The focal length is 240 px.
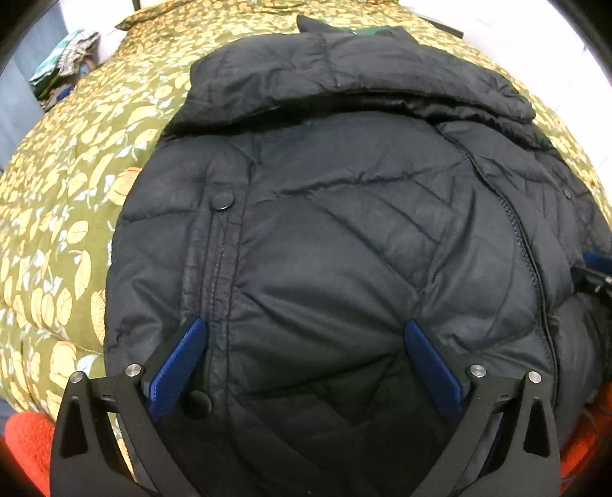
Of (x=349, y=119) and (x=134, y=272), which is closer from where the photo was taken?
(x=134, y=272)

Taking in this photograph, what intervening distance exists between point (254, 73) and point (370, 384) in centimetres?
24.4

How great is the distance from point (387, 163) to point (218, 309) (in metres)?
0.122

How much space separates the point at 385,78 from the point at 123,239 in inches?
9.21

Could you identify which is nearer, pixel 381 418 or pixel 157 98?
pixel 381 418

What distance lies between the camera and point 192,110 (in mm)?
163

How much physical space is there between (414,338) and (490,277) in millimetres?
46

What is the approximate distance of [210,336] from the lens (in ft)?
0.329

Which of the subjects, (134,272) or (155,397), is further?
(134,272)

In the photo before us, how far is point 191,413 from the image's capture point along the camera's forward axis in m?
0.082

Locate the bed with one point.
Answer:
[69,199]

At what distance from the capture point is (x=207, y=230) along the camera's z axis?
117 mm

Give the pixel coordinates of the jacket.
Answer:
[344, 237]

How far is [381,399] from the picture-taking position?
89 millimetres

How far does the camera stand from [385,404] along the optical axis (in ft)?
0.286

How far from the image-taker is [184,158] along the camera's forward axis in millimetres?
144

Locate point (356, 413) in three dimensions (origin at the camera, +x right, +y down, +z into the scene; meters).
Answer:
(0.024, 0.073, 0.087)

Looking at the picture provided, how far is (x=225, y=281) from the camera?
10.8 centimetres

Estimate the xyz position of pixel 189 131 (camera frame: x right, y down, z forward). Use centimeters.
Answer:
(-9.7, -10.4, 16.5)
